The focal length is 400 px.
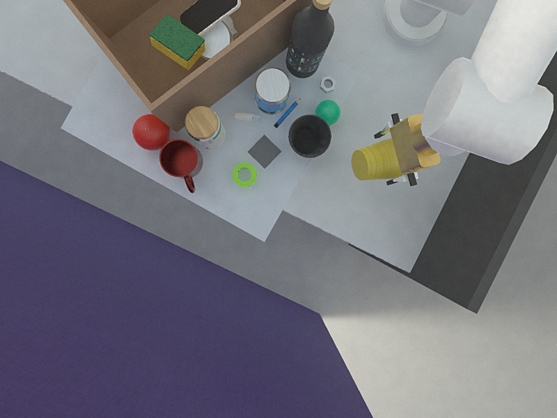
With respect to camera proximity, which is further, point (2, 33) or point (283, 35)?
point (2, 33)

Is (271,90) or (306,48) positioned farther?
(271,90)

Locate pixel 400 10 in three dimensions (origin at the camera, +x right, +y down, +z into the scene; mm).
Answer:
(269, -438, 877)

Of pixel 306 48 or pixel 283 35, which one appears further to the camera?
pixel 283 35

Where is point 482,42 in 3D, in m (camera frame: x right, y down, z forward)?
(0.240, -0.196, 0.470)

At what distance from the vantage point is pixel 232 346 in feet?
2.751

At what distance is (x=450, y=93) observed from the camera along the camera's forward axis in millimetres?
500

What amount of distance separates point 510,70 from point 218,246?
1231 millimetres

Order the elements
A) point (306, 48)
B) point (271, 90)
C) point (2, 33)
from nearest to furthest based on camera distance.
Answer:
1. point (306, 48)
2. point (271, 90)
3. point (2, 33)

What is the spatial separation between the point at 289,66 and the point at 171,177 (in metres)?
0.360

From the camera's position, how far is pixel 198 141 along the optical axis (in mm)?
773

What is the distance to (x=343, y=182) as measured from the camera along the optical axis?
0.921 metres

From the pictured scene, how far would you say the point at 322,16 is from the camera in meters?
0.647

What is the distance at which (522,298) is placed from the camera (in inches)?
63.21

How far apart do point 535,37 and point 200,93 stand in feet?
1.798

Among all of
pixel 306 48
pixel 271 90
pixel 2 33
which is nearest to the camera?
pixel 306 48

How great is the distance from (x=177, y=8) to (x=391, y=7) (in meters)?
0.475

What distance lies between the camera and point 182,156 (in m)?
0.896

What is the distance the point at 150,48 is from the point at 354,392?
90.6 cm

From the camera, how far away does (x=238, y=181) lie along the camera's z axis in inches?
35.00

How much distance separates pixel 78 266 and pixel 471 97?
808 mm

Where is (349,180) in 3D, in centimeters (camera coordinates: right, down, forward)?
(16.5, -6.7, 92.2)

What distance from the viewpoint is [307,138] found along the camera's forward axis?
2.980ft
